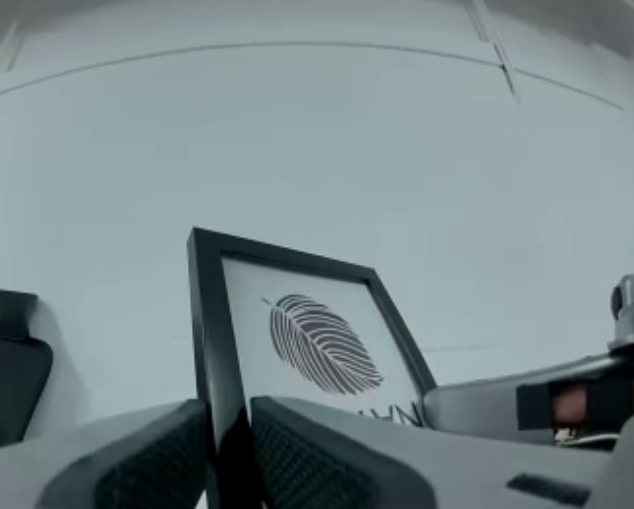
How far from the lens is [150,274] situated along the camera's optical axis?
81.2 cm

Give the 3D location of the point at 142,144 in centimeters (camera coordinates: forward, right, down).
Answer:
(88.2, -59.6, -40.2)

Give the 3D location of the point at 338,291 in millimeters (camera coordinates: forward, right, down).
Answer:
(188, 14, 23)

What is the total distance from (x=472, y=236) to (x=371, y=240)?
13.59 inches

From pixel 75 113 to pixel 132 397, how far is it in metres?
1.142

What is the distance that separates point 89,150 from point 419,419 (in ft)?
4.023

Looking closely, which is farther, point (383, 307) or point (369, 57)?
point (369, 57)

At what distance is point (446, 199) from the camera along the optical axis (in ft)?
3.249

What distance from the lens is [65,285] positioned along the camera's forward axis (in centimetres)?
75.4

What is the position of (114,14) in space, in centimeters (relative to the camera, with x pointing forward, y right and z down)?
(99.1, -90.2, -123.0)

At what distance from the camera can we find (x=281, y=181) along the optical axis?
925mm

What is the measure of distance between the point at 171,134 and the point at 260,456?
3.483ft

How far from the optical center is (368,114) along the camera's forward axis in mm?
1012

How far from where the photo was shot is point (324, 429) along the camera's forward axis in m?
0.084

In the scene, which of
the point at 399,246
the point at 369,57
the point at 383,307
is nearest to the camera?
the point at 383,307

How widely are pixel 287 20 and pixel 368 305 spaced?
1341 millimetres

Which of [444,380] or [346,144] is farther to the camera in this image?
[346,144]

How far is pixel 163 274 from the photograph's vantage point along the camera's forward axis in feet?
2.686

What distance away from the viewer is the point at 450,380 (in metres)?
0.885

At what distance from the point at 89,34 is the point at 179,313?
1.443 metres

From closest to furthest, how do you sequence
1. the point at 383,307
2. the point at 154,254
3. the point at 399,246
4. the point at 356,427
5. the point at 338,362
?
1. the point at 356,427
2. the point at 338,362
3. the point at 383,307
4. the point at 154,254
5. the point at 399,246

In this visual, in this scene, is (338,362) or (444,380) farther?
(444,380)

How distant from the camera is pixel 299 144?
95.6 cm
